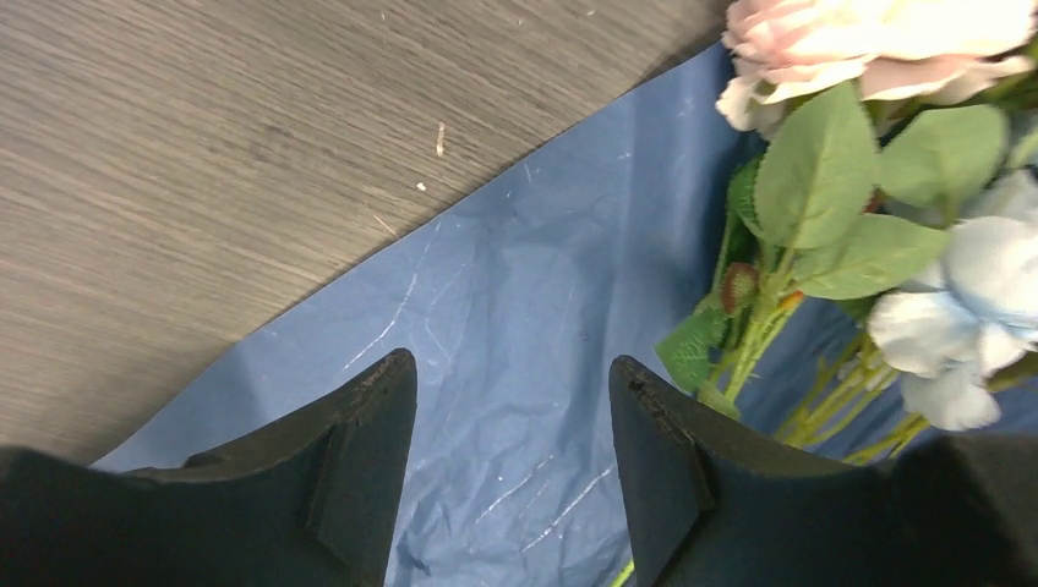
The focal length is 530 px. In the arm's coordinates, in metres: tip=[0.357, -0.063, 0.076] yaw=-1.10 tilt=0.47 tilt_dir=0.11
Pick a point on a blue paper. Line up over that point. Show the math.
Blue paper: pixel (550, 275)
Spot straight below the gripper: (483, 278)
Offset right in the picture ≈ 0.027 m
Offset up in the picture ≈ 0.000 m
Picture right, in the arm's axes = (cos(yaw), sin(yaw)) = (cos(-1.10), sin(-1.10)) = (0.454, -0.891)
Picture up, in the arm's axes = (-sin(yaw), cos(yaw)) = (0.891, 0.454)
Move = offset right * picture right + offset up * picture up = 0.027 * (0.454, -0.891) + 0.000 * (0.891, 0.454) = (0.012, -0.024) m
Goal = tip + move = (0.357, -0.063) + (0.012, -0.024) = (0.369, -0.087) m
Distance to move = sqrt(0.012^2 + (-0.024)^2) = 0.027 m
Lined up before the move (within 0.02 m)? 0.027 >= 0.02, so no
